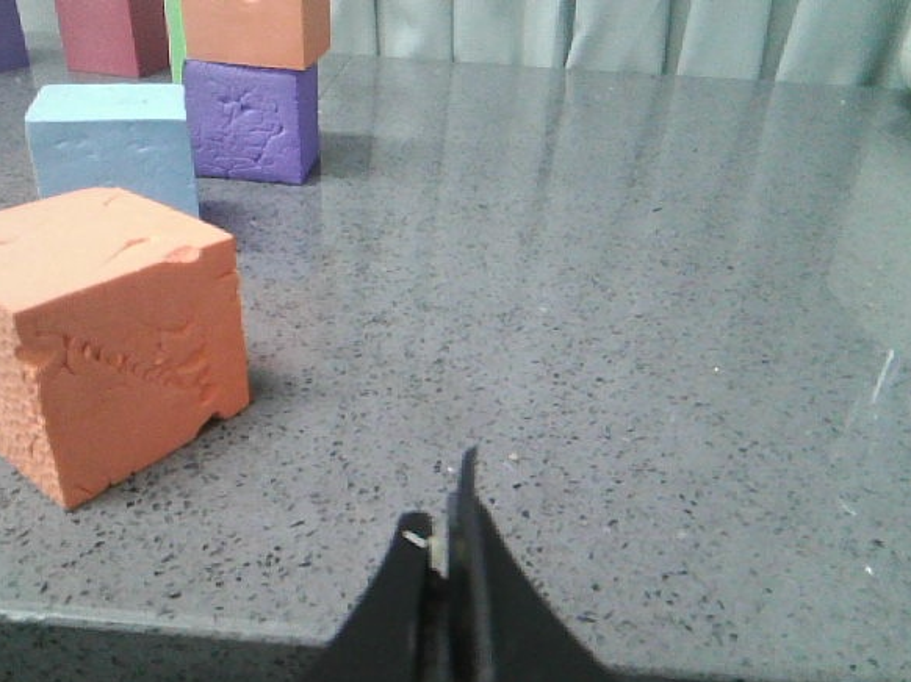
Sweeping your eyes across from the right edge, would the smoother blue block located at x=113, y=144 be seen after or before the midpoint?
(A) before
(B) after

(B) after

Which of the gripper's sides, right or left, faces the orange cube located at x=94, y=335 from the wrist camera's view?
(A) left
(B) right

(A) left

